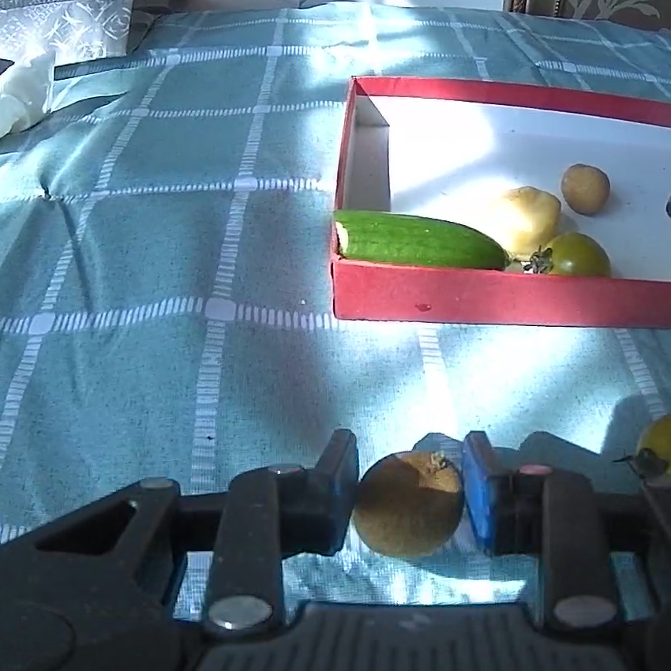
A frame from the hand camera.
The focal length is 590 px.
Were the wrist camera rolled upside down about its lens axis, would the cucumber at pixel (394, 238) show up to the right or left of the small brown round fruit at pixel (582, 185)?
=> Right
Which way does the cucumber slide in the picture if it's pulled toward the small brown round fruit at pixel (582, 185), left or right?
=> Right
